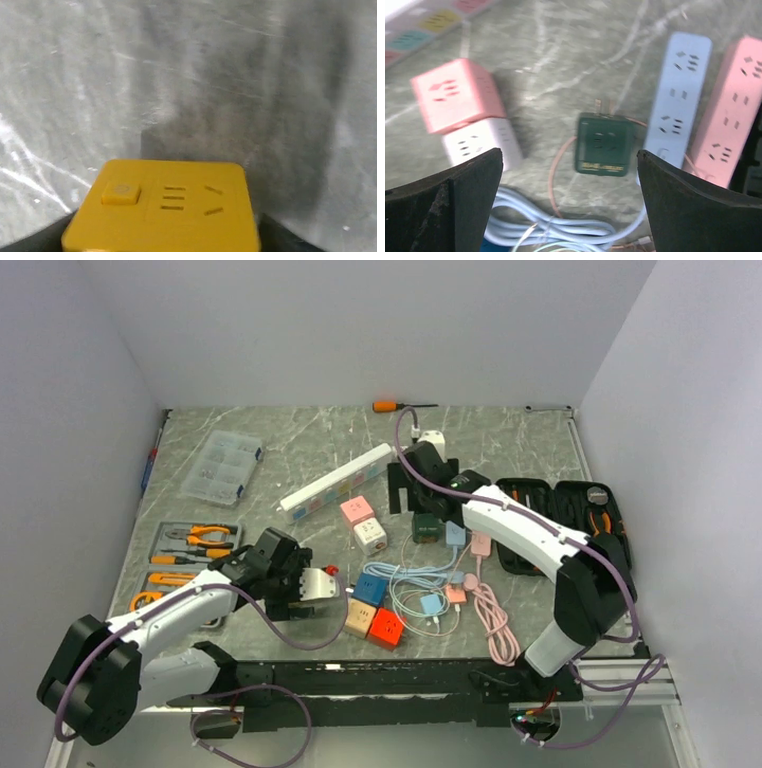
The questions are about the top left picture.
1. How far off are the gripper fingertips from the yellow socket cube located at x=163, y=250?
A) 5.1 centimeters B) 10.0 centimeters
A
